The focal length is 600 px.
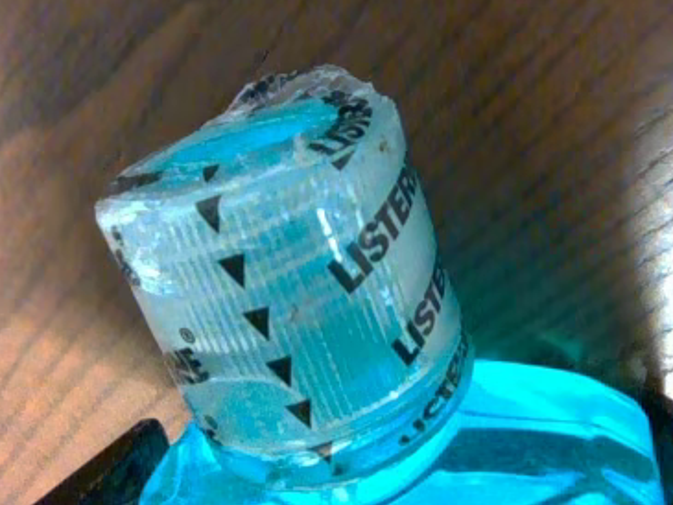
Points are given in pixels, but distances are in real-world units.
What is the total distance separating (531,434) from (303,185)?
0.042 meters

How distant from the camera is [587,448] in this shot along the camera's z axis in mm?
71

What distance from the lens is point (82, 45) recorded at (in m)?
0.081

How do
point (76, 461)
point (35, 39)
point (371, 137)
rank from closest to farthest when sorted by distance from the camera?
point (371, 137) → point (35, 39) → point (76, 461)

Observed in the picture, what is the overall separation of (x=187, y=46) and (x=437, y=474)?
0.061m

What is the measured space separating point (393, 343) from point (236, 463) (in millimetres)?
24

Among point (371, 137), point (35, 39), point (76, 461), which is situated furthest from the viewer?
point (76, 461)

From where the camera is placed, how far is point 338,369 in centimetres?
6.3

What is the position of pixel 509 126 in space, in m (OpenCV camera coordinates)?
(0.022, -0.016, 0.073)

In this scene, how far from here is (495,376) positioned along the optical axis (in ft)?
0.274

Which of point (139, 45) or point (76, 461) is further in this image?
point (76, 461)

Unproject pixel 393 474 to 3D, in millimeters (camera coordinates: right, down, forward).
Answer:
(7, 25, 68)

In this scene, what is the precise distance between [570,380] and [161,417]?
0.073 m

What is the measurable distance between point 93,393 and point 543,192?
0.290 ft

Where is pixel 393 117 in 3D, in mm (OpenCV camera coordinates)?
(7, -15, 67)

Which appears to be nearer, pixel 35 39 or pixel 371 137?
pixel 371 137

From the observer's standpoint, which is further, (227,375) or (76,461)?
(76,461)

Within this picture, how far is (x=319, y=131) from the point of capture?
0.201 ft

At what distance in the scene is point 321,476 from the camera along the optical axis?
0.067 meters

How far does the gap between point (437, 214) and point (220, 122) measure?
1.21 inches

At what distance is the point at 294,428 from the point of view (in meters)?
0.066

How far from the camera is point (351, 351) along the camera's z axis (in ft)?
0.207

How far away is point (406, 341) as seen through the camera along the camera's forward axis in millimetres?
65
